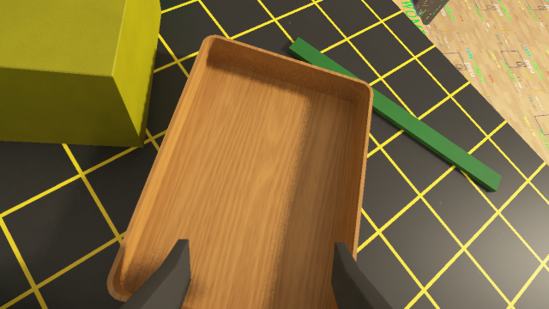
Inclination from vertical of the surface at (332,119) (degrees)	90
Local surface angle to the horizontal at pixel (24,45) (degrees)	0
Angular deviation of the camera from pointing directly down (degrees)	25
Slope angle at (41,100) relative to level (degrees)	90
